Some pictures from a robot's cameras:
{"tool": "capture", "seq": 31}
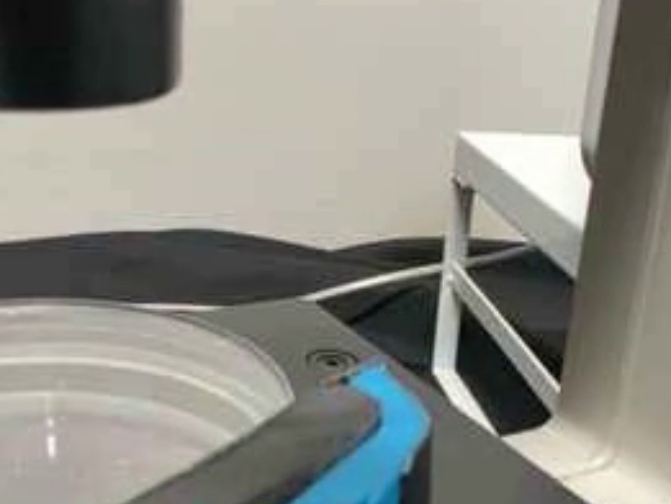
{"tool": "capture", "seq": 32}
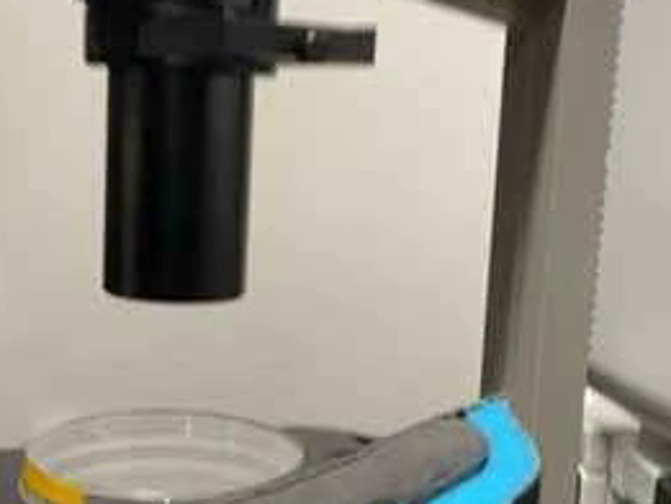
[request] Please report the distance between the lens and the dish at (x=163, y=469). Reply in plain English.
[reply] In this image, the depth of the dish at (x=163, y=469) is roughly 365 mm.
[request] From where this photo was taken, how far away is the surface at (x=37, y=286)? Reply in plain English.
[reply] The range from the camera to the surface at (x=37, y=286) is 1049 mm.
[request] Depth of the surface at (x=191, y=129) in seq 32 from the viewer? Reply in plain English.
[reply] In camera coordinates, the surface at (x=191, y=129) in seq 32 has a depth of 335 mm.
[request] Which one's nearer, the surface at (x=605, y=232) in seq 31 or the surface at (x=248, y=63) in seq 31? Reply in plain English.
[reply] Checking the surface at (x=605, y=232) in seq 31 against the surface at (x=248, y=63) in seq 31, the one with less depth is the surface at (x=605, y=232) in seq 31.
